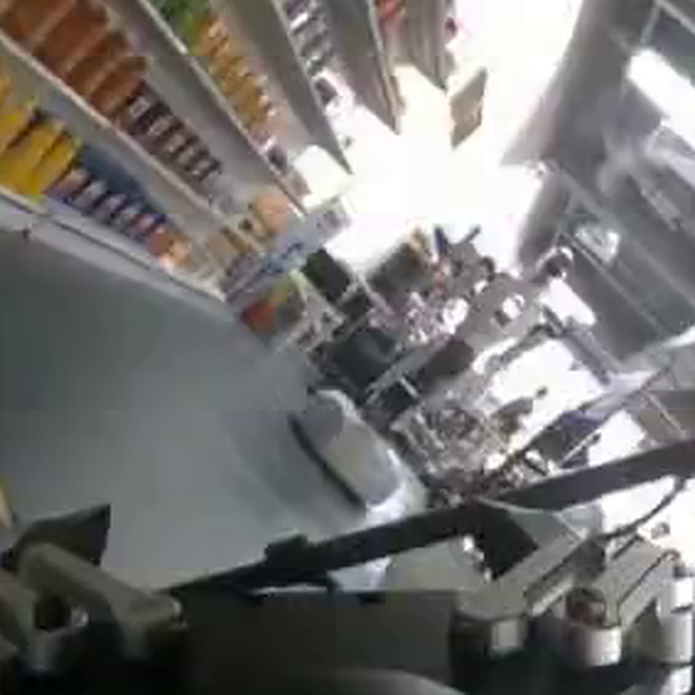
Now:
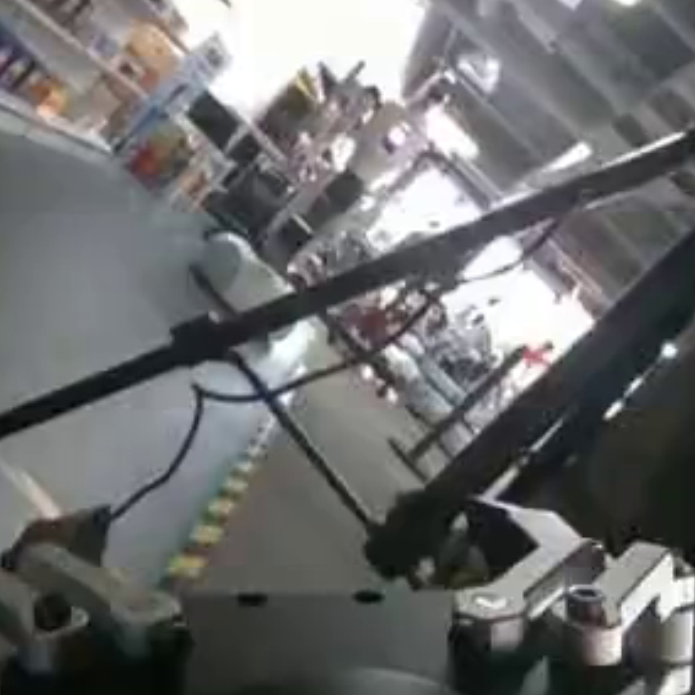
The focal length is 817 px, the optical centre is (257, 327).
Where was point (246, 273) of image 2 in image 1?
[347, 435]
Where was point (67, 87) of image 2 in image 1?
[189, 240]
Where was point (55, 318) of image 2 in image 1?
[154, 471]
